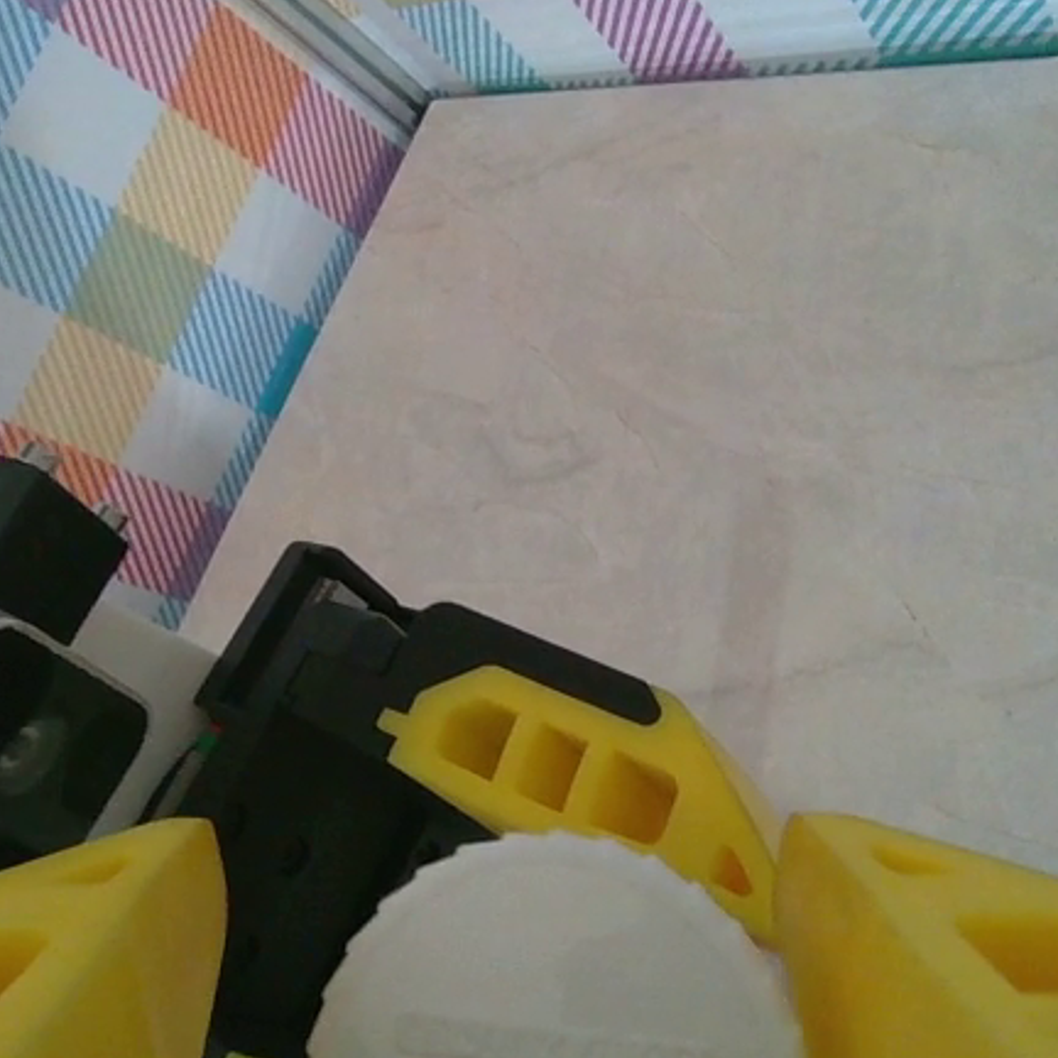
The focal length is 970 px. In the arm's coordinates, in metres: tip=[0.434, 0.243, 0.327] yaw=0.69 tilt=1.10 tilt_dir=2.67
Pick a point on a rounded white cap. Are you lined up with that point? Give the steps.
Rounded white cap: pixel (535, 961)
Going straight down, the gripper lands at: (493, 868)
Error right in the image ≈ 0.009 m
Error up in the image ≈ -0.009 m
Image right, in the arm's axes = (cos(yaw), sin(yaw)) = (cos(0.69), sin(0.69)) = (0.771, 0.637)
Image up, in the arm's axes = (-sin(yaw), cos(yaw)) = (-0.637, 0.771)
Move = error right · image right + error up · image up = 0.009 · (0.771, 0.637) + (-0.009) · (-0.637, 0.771) = (0.013, -0.001) m
Target = tip + move = (0.434, 0.243) + (0.013, -0.001) = (0.447, 0.242) m
Distance to move = √(0.013² + (-0.001)²) = 0.013 m
Lined up (within 0.02 m)? 0.013 < 0.02, so yes
